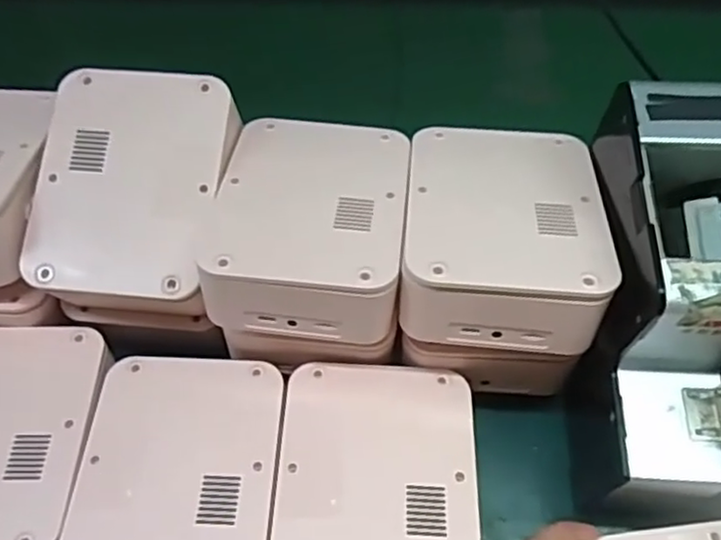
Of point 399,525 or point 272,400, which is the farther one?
point 272,400

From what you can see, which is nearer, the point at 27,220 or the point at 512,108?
the point at 27,220

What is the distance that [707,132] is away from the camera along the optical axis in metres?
0.317

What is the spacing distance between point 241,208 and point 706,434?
249mm

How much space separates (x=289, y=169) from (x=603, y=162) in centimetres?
16.9

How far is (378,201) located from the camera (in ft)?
1.142

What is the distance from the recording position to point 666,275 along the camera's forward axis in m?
0.281

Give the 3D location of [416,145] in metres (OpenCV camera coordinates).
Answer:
(0.031, -0.070, 0.380)

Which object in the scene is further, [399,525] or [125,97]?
[125,97]

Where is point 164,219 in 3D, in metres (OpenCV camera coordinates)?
(-0.103, -0.026, 0.350)

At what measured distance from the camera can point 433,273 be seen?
1.007 ft

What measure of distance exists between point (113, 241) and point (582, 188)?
0.802 ft

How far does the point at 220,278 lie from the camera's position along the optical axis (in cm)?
31.9

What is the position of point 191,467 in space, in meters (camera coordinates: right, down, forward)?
(-0.085, 0.100, 0.336)

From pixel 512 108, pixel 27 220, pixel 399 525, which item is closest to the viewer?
pixel 399 525

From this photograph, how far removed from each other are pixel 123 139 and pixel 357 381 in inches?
7.17

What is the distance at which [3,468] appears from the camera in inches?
13.04

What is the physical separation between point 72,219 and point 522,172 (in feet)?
0.784

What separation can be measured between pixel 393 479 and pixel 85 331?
195mm

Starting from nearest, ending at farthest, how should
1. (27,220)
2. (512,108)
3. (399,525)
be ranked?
(399,525) → (27,220) → (512,108)

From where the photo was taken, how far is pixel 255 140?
0.380 meters

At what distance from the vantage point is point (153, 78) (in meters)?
0.372

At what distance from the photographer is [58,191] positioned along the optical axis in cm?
35.6
